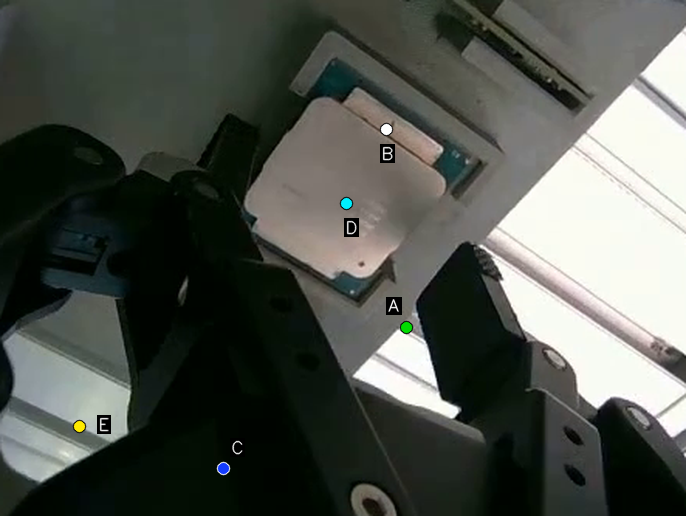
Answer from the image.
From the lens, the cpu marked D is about 6.4 inches away.
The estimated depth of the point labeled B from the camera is 6.0 inches.
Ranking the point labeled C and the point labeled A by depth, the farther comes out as the point labeled A.
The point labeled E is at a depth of 9.1 inches.
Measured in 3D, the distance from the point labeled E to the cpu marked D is 5.8 inches.
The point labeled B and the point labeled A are 3.1 inches apart.
